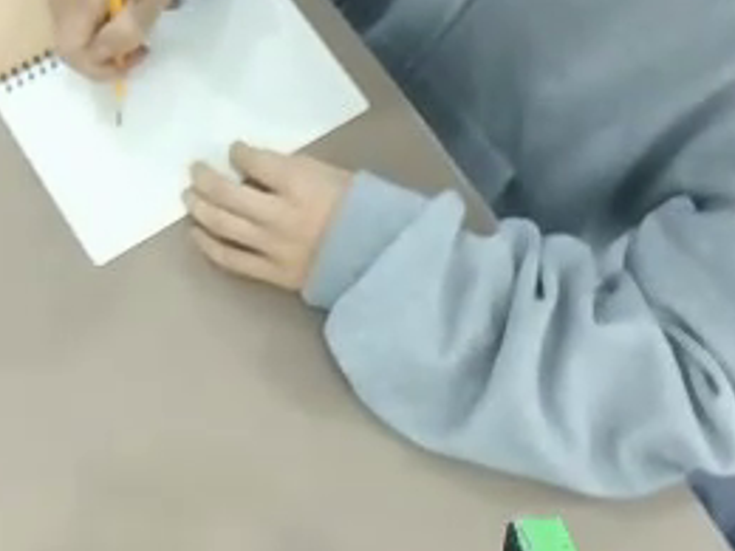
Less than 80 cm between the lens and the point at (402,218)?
yep
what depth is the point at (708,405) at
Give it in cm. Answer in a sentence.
The point at (708,405) sits about 57.6 cm away.
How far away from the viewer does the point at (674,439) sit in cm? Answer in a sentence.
That's 58.2 cm.
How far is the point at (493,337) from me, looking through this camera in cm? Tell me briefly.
About 58.4 cm from the camera.
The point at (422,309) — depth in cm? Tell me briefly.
Maybe 57.3 cm.
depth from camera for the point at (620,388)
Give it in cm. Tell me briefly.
About 58.1 cm.
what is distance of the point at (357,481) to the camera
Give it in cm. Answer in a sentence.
I'd estimate 59.7 cm.
